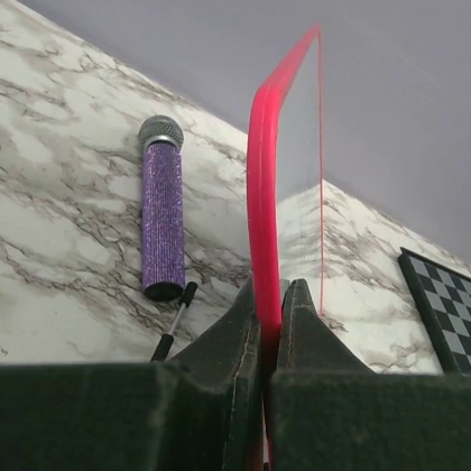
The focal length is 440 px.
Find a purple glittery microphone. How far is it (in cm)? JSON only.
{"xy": [160, 134], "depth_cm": 48.6}
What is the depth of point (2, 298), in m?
0.311
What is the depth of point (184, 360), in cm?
8.1
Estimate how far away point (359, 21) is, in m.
0.618
